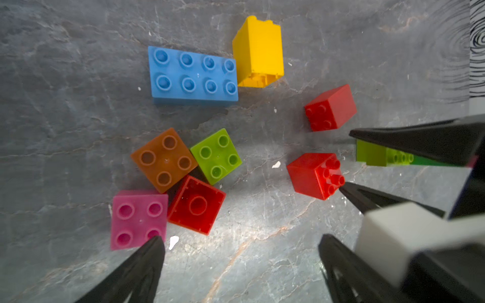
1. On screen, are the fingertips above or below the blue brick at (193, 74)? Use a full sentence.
In the picture, the fingertips are below the blue brick at (193, 74).
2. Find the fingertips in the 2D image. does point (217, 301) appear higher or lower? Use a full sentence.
In the 2D image, point (217, 301) appears lower than the fingertips.
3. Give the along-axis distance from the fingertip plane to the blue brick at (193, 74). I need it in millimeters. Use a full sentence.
Along where the gripper points, the separation between its tips and the blue brick at (193, 74) is 72mm.
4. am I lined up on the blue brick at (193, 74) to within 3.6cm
No
